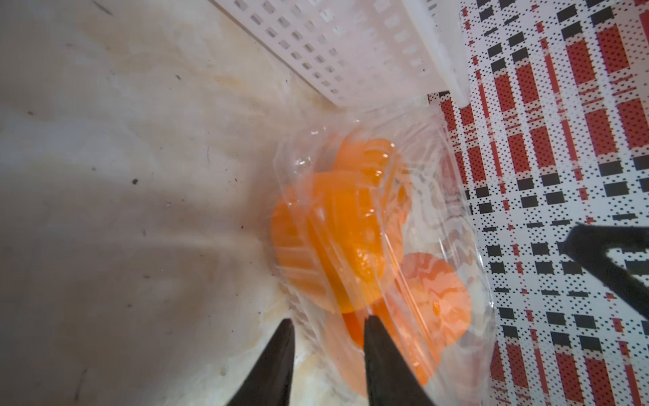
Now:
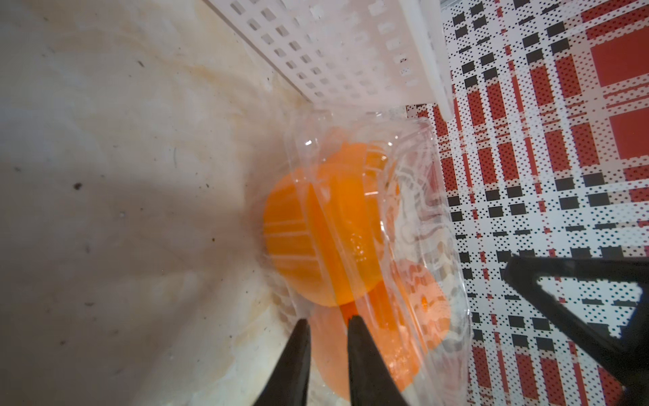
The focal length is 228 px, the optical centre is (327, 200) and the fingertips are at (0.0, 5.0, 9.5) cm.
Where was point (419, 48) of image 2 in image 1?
[424, 40]
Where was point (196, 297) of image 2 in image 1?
[229, 276]
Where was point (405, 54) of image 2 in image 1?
[413, 46]
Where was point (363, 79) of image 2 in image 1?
[376, 73]
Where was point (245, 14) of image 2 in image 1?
[264, 23]
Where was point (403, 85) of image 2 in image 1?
[415, 76]
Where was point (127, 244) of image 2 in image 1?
[174, 229]
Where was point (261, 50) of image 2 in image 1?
[279, 55]
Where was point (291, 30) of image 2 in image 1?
[305, 34]
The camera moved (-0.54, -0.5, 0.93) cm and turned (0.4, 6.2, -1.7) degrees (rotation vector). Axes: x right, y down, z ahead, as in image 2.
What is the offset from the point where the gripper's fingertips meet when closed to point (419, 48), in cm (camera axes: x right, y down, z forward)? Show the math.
In image 1: (424, 40)
Lens distortion: small
Corrected for the turn = (424, 40) rotated by (-0.4, -6.2, 1.7) degrees = (400, 51)
Parallax in x = 400 - 419 = -19 px
Pixels from centre = 400 - 327 = 73 px
Depth = (focal length · move right - pixels from centre · move ahead) / parallax = (228 · (-0.54) - 73 · 0.93) / (-19) = (-123.12 - 67.89) / (-19) = -191.01 / (-19) = 10.1 cm
Right of the camera ≈ 4.1 cm
Down from the camera ≈ -6.3 cm
From the fingertips = (right, down, depth) - fingertips = (4.1, -6.3, 10.1) - (0.0, 5.0, 9.5) = (4.1, -11.3, 0.6) cm
Between the fingers? no
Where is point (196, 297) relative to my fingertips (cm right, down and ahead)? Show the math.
In image 1: (229, 276)
Lens distortion: small
Corrected for the turn = (229, 276) rotated by (-0.4, -6.2, 1.7) degrees = (196, 279)
Parallax in y = 279 - 297 = -18 px
Pixels from centre = 279 - 200 = 79 px
Depth = (focal length · move down - pixels from centre · move ahead) / parallax = (228 · (-0.5) - 79 · 0.93) / (-18) = (-114 - 73.47) / (-18) = -187.47 / (-18) = 10.4 cm
Right of the camera ≈ -6.0 cm
Down from the camera ≈ 4.1 cm
From the fingertips = (right, down, depth) - fingertips = (-6.0, 4.1, 10.4) - (0.0, 5.0, 9.5) = (-6.0, -0.9, 0.9) cm
Between the fingers? no
